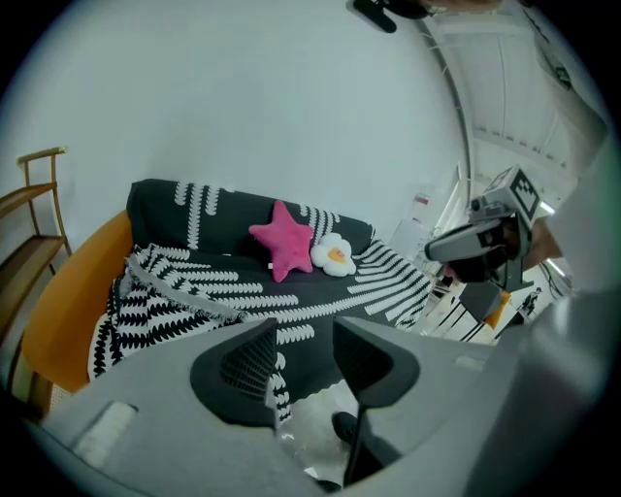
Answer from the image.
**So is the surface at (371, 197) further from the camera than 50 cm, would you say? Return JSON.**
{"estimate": true}

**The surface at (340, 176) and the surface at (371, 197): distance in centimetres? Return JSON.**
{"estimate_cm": 36.9}

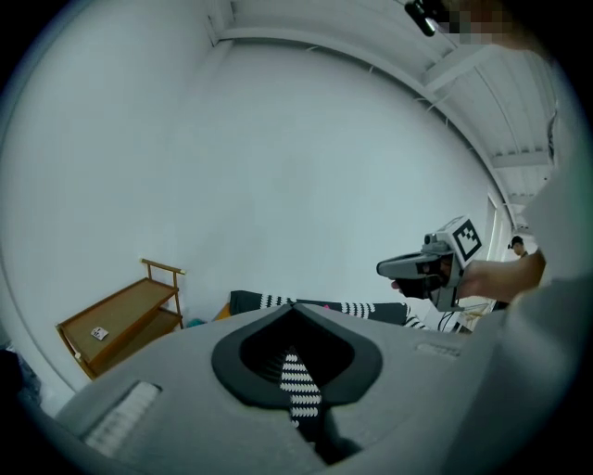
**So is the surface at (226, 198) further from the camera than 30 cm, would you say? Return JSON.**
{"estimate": true}

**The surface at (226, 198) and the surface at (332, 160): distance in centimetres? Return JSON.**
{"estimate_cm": 75.0}

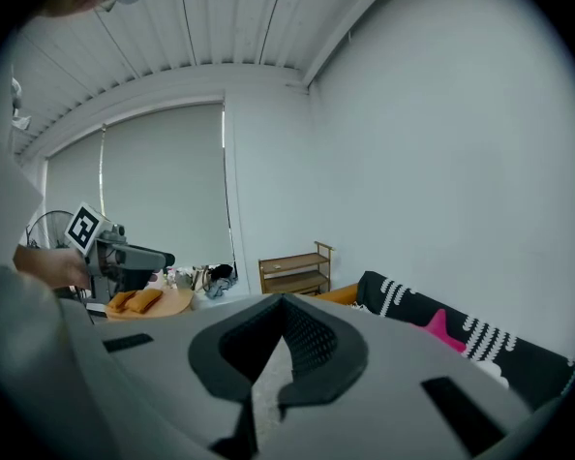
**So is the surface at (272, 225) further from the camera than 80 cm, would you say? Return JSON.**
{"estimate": true}

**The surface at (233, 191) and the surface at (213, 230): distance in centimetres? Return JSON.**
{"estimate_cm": 46.0}

